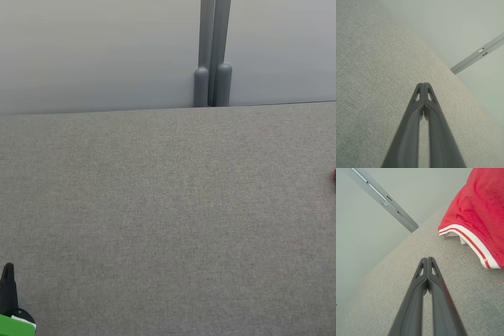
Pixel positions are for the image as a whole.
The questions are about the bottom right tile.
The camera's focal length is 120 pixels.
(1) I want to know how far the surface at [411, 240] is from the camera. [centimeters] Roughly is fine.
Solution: The depth of the surface at [411, 240] is 37 cm.
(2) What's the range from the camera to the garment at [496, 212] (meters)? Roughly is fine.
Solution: In camera coordinates, the garment at [496, 212] has a depth of 0.15 m.
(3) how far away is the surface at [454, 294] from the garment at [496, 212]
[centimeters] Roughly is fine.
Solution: The distance from the garment at [496, 212] to the surface at [454, 294] is 13 cm.
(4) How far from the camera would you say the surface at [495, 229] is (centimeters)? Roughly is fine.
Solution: From the viewpoint of this photo, the surface at [495, 229] is 15 cm away.
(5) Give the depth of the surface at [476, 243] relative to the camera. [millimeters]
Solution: The estimated depth of the surface at [476, 243] from the camera is 169 mm.
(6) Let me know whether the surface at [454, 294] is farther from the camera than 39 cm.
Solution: no
